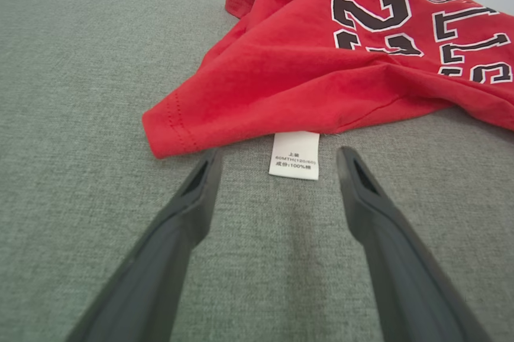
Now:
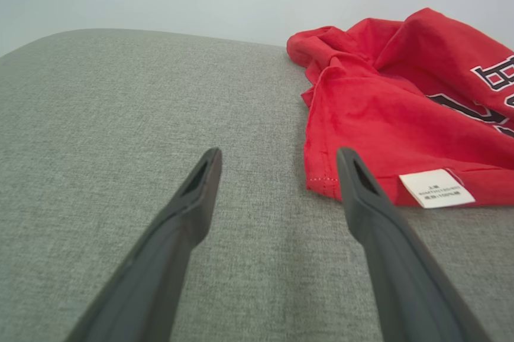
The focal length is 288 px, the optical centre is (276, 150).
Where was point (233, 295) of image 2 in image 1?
[142, 221]
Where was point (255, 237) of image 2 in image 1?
[173, 167]
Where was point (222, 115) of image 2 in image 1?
[153, 54]
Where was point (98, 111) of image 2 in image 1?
[15, 49]
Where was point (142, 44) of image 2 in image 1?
out of view
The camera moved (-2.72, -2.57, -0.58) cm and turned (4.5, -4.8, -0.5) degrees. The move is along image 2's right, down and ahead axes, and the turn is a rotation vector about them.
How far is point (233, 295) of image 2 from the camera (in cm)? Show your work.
Match in image 1: (142, 221)
Lens distortion: small
Without the rotation = (142, 221) rotated by (-4.5, 4.8, 0.5) degrees = (167, 242)
Shift in x = 167 - 233 = -66 px
Pixels from centre = 167 - 276 = -109 px
Depth = (focal length × move right - pixels from centre × move ahead) / shift = (288 × (-2.72) - (-109) × (-0.58)) / (-66) = (-783.36 - 63.22) / (-66) = -846.58 / (-66) = 12.8 cm
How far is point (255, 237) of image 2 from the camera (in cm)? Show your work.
Match in image 1: (173, 167)
Lens distortion: small
Without the rotation = (173, 167) rotated by (-4.5, 4.8, 0.5) degrees = (199, 188)
Shift in x = 199 - 255 = -56 px
Pixels from centre = 199 - 276 = -77 px
Depth = (focal length × move right - pixels from centre × move ahead) / shift = (288 × (-2.72) - (-77) × (-0.58)) / (-56) = (-783.36 - 44.66) / (-56) = -828.02 / (-56) = 14.8 cm
